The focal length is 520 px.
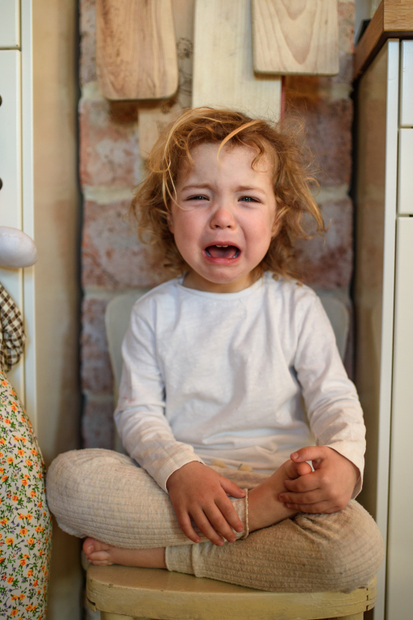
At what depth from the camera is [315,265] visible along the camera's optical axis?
110 cm

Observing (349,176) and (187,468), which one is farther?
(349,176)

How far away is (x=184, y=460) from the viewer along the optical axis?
2.62 ft

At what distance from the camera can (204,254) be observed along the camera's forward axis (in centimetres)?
89

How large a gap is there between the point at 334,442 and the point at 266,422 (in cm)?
17

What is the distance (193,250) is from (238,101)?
1.08 ft

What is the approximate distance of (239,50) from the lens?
3.24 feet

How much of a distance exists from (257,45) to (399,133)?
0.33m

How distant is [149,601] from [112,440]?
0.48 m

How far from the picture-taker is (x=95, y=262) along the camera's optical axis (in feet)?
3.68

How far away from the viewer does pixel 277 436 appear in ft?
3.14

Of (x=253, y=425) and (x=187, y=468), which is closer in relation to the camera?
(x=187, y=468)

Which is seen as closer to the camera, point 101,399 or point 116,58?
point 116,58

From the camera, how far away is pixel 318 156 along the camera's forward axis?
1074 mm

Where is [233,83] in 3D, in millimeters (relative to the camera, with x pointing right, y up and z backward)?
(53, 440, -991)

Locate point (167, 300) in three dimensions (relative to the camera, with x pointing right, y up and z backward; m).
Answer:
(-0.08, 0.02, -1.01)

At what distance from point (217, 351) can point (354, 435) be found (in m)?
0.28

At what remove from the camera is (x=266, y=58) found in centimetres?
95

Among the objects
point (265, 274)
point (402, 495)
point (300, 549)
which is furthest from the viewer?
point (265, 274)

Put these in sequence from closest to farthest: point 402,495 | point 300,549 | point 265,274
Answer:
1. point 300,549
2. point 402,495
3. point 265,274

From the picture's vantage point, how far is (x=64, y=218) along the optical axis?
1.05 meters

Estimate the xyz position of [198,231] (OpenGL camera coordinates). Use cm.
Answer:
(-1, 14, -88)

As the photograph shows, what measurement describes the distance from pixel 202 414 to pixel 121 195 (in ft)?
1.62
